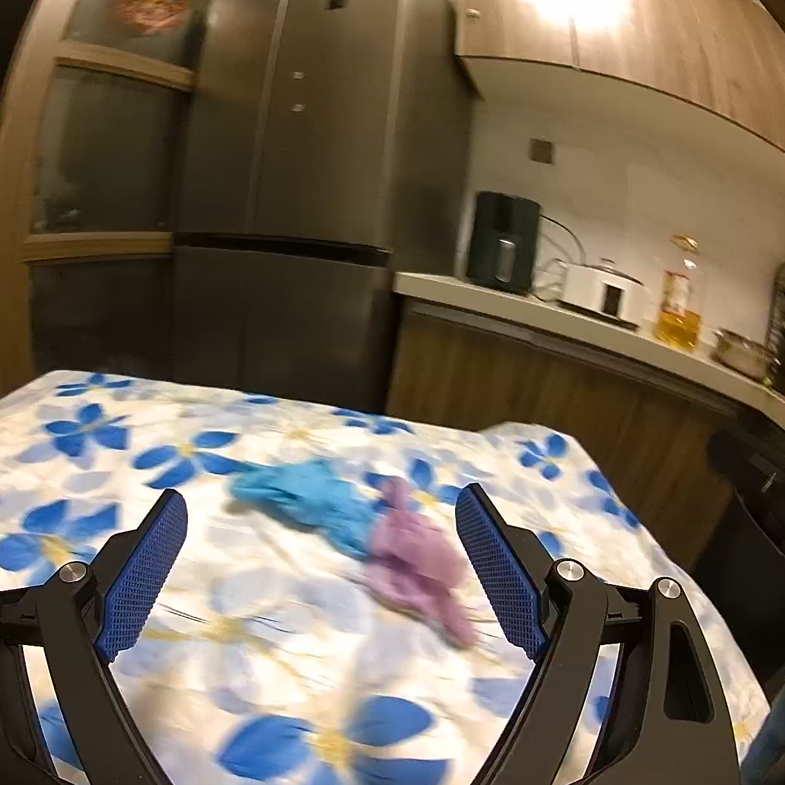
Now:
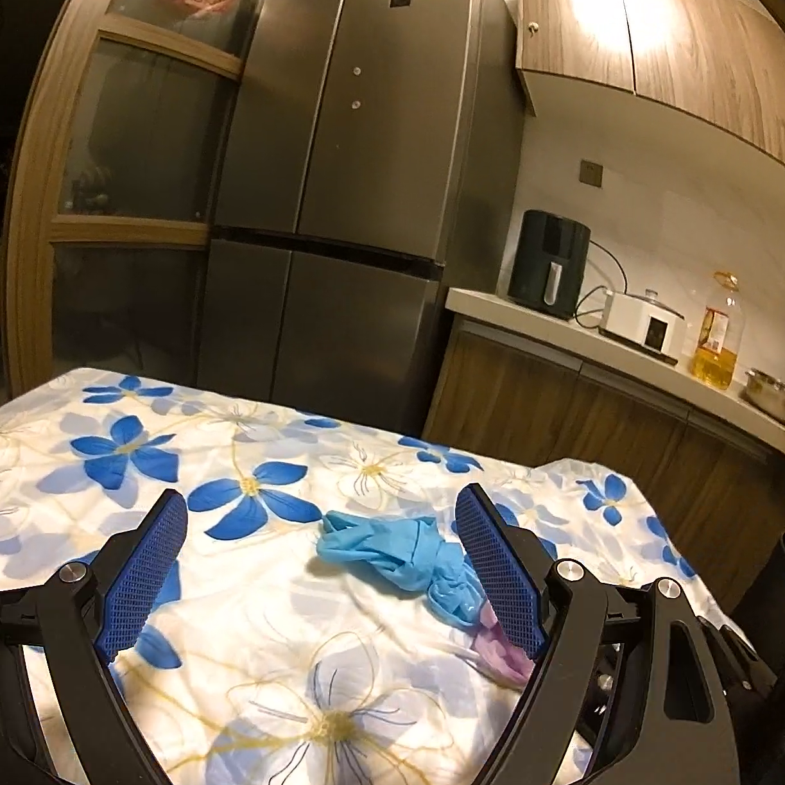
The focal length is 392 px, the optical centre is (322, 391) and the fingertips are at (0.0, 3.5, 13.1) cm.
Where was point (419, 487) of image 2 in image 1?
[338, 446]
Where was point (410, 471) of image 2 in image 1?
[333, 434]
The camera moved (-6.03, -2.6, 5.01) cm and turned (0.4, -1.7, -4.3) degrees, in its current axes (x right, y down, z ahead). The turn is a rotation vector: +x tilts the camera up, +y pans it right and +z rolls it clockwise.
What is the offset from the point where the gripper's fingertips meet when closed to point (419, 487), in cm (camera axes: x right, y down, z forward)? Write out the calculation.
Match in image 1: (338, 446)
Lens distortion: small
Without the rotation = (338, 446) rotated by (-0.4, 1.7, 4.3) degrees = (345, 450)
Disparity in x = 345 - 419 = -74 px
Pixels from centre = 345 - 322 = 23 px
Depth = (focal length * move right - pixels from centre * move ahead) / disparity = (392 * (-6.03) - 23 * 5.01) / (-74) = (-2363.76 - 115.23) / (-74) = -2478.99 / (-74) = 33.5 cm
Right of the camera ≈ 8.7 cm
Down from the camera ≈ 8.6 cm
From the fingertips = (right, down, depth) - fingertips = (8.7, 8.6, 33.5) - (0.0, 3.5, 13.1) = (8.7, 5.1, 20.4) cm
Between the fingers? no
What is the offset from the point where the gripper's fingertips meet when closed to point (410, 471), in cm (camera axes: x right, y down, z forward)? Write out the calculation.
Match in image 1: (333, 434)
Lens distortion: small
Without the rotation = (333, 434) rotated by (-0.4, 1.7, 4.3) degrees = (341, 438)
Disparity in x = 341 - 410 = -69 px
Pixels from centre = 341 - 322 = 19 px
Depth = (focal length * move right - pixels from centre * move ahead) / disparity = (392 * (-6.03) - 19 * 5.01) / (-69) = (-2363.76 - 95.19) / (-69) = -2458.95 / (-69) = 35.6 cm
Right of the camera ≈ 8.3 cm
Down from the camera ≈ 7.5 cm
From the fingertips = (right, down, depth) - fingertips = (8.3, 7.5, 35.6) - (0.0, 3.5, 13.1) = (8.3, 4.0, 22.5) cm
Between the fingers? no
